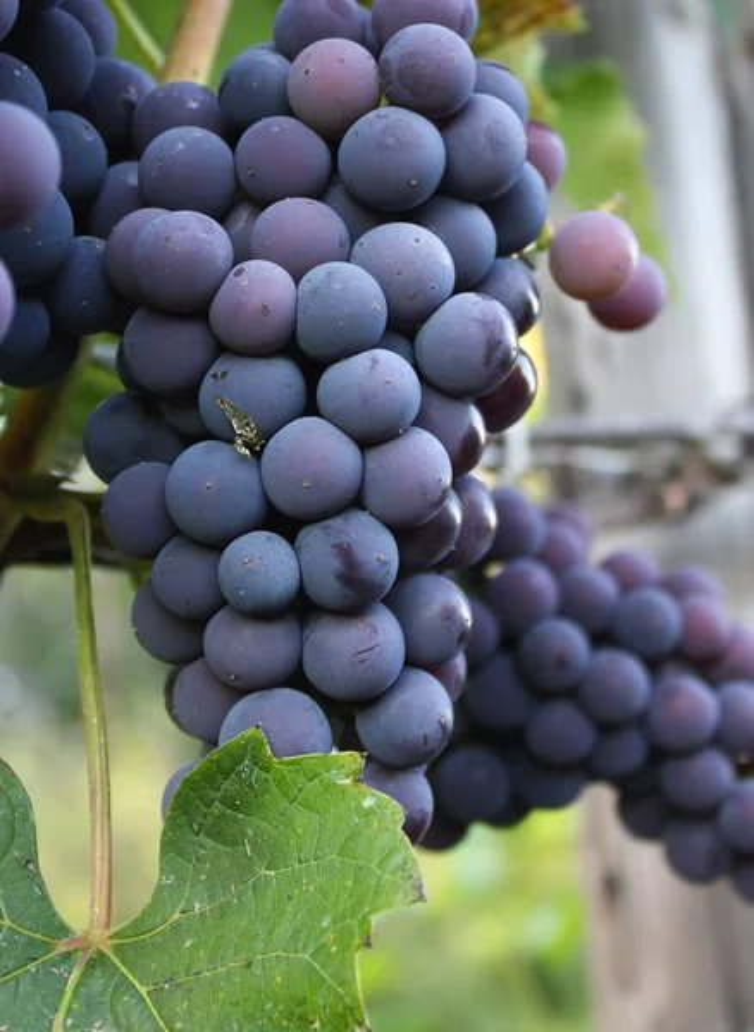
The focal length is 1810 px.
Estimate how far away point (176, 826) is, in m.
0.27
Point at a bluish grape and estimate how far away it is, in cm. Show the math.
Position in the image: (281, 723)
Opposite edges: (229, 712), (331, 733)
Size in the image = √((331 − 229)² + (733 − 712)²) = 104 px
True size ≈ 1.5 cm
Distance = focal length × true size / size in the image = 1810 × 1.5 / 104 = 26.1 cm
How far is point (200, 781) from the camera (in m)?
0.27
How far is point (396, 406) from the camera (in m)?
0.26
